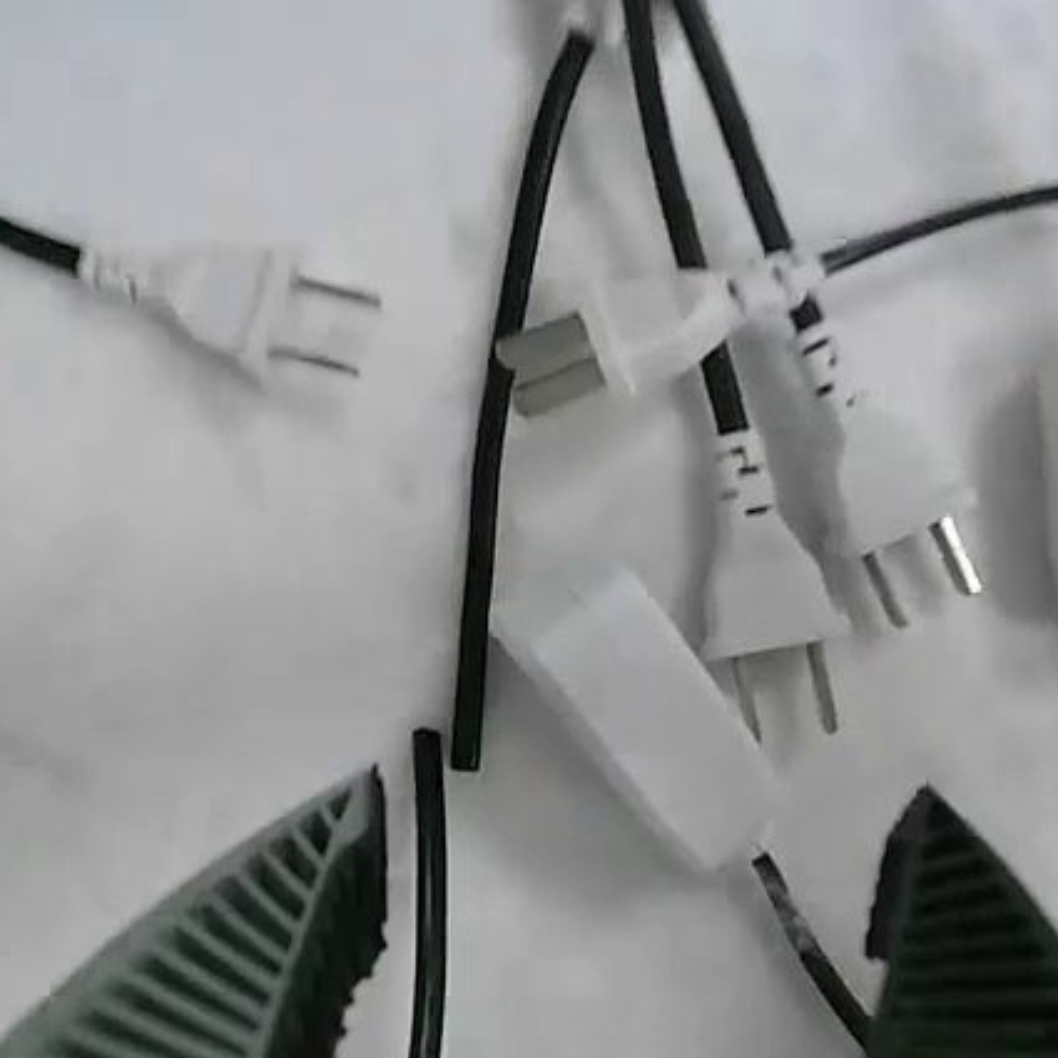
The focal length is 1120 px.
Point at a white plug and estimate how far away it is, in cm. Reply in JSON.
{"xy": [765, 596], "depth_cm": 19.5}
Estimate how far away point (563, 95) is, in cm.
19.7
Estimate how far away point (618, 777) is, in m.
0.171
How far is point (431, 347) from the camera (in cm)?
20.3
